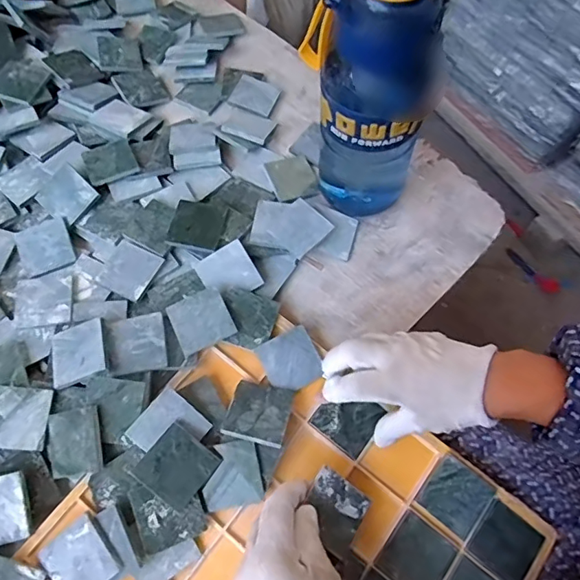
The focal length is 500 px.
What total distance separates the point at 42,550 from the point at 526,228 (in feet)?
3.328

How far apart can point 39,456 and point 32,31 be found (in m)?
0.480

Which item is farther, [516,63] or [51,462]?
[516,63]

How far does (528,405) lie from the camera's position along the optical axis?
0.356 meters

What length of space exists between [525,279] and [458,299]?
13.7 centimetres

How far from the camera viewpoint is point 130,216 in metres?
0.499

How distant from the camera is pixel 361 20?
326 mm

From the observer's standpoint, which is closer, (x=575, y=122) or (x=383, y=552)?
(x=383, y=552)

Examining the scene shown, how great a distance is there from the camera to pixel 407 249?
1.640 feet

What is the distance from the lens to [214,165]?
0.519 metres

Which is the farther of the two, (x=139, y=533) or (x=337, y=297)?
(x=337, y=297)

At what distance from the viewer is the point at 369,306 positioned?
0.476m

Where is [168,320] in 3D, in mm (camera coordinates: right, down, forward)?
(-107, 27, 444)

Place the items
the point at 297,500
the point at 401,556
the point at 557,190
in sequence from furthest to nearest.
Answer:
the point at 557,190 > the point at 401,556 > the point at 297,500

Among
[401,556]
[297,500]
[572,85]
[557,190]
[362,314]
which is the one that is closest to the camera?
[297,500]

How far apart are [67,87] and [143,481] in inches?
16.68

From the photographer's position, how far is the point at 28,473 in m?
0.403

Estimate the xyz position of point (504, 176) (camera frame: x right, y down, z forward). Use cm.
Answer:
(44.4, -23.5, 104.3)

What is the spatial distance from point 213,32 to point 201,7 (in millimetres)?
62

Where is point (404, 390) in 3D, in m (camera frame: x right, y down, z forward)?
(0.084, 0.074, 0.369)

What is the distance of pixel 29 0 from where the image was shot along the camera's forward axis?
600 mm

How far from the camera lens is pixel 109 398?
40.1cm

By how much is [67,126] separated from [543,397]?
1.719 feet
